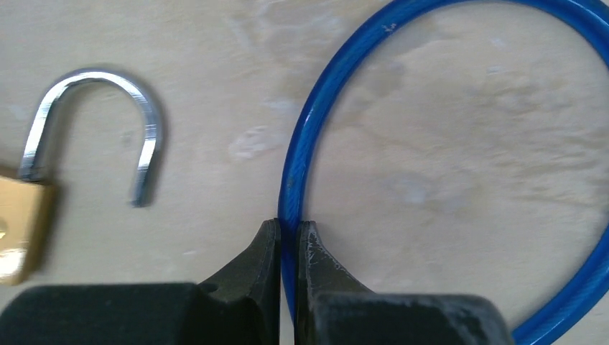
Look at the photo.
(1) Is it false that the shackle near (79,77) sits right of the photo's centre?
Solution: yes
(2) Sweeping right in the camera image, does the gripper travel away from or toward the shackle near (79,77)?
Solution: away from
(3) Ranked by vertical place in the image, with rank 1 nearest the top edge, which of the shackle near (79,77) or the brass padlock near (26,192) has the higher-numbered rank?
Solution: the brass padlock
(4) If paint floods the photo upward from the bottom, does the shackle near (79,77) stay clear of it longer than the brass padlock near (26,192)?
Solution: yes
